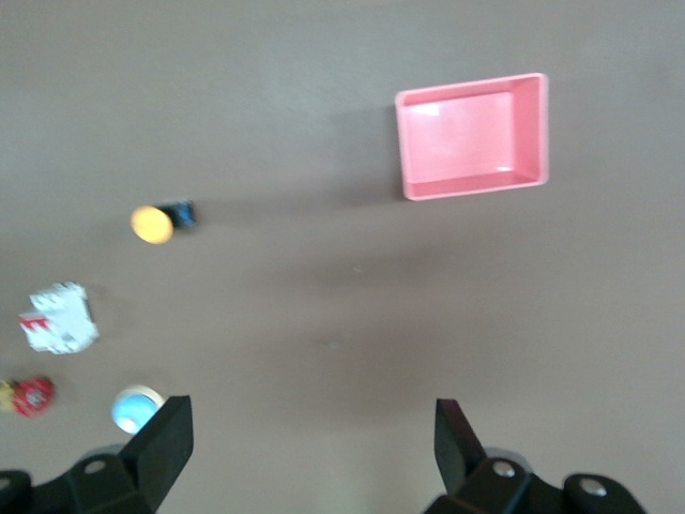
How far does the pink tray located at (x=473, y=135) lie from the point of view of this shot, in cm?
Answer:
48.2 cm.
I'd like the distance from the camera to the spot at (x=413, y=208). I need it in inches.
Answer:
20.0 in.
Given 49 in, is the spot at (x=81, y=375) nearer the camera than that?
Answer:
Yes.
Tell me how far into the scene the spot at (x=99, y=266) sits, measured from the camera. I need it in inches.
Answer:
21.2 in.
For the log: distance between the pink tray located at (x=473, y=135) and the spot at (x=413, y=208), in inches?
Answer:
4.3 in.
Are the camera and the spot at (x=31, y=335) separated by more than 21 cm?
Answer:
Yes.
